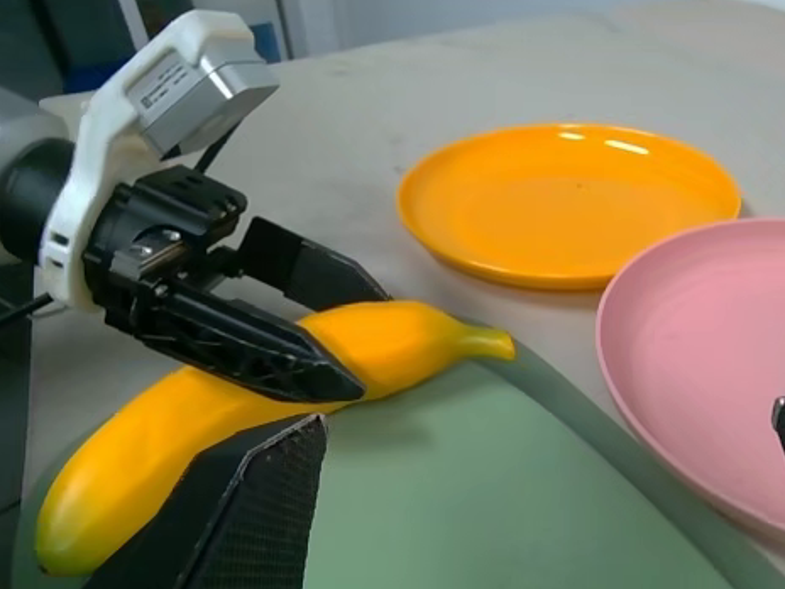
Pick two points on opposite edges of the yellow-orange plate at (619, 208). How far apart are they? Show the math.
True size: about 19.2 cm
Endpoints: (400, 208), (741, 208)
Size in pixels = 741 - 400 = 341 px
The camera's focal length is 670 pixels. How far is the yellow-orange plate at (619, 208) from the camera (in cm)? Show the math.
Distance from the camera = focal length * true size / size in pixels = 670 * 19.2 / 341 = 37.7 cm
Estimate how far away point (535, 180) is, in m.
0.439
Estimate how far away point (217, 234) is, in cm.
24.9
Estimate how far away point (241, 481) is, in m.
0.072
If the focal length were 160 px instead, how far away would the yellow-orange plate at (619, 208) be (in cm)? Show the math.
Distance from the camera = focal length * true size / size in pixels = 160 * 19.2 / 341 = 9.0 cm
